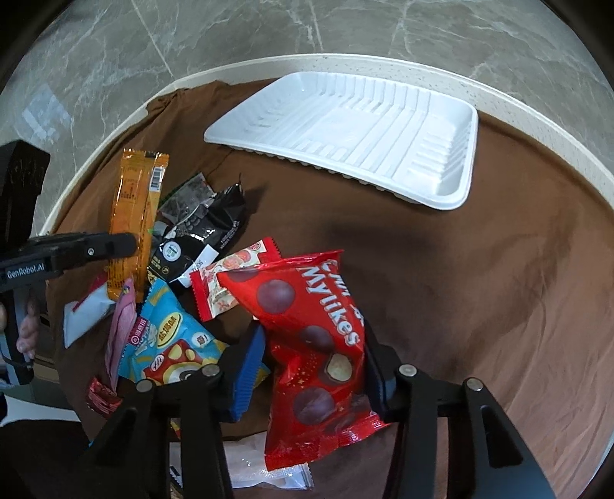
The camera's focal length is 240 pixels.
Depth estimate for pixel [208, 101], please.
Looks like 34.7 cm.

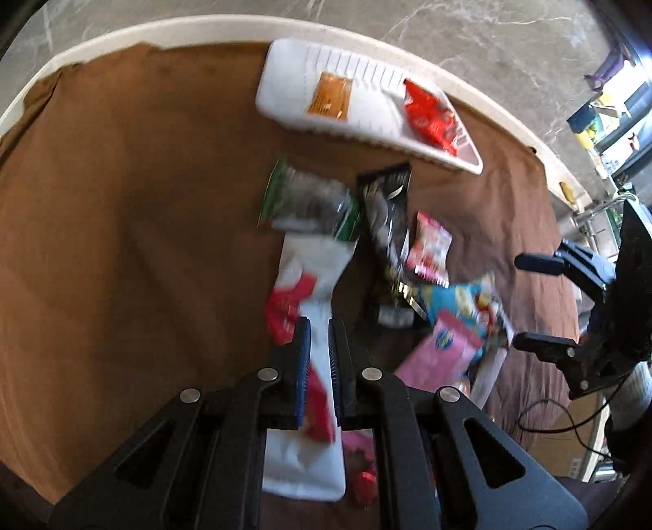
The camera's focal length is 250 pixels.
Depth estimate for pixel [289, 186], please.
Looks like 20.4 cm.

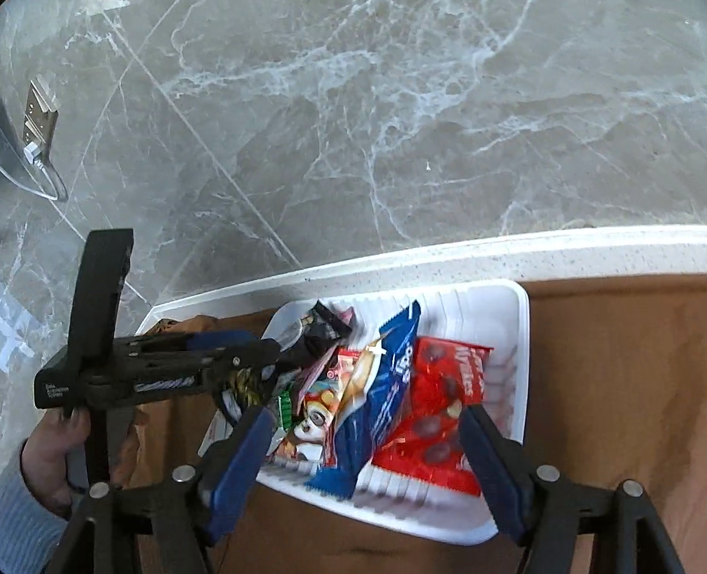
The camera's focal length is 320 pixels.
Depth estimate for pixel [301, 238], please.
Looks like 31.1 cm.

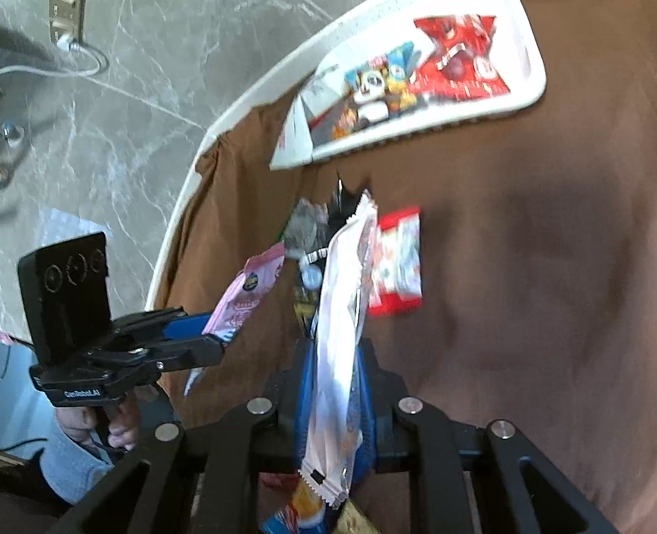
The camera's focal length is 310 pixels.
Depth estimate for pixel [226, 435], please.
Looks like 6.5 cm.

